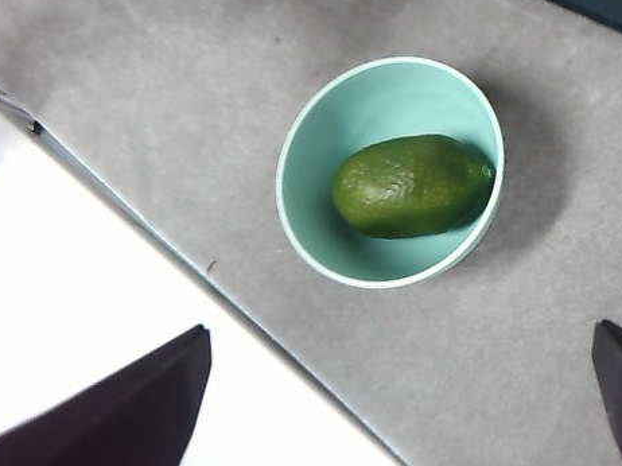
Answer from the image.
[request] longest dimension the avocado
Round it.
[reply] 8 cm
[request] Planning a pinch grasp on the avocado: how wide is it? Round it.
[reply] 5 cm
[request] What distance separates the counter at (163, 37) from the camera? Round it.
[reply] 45 cm
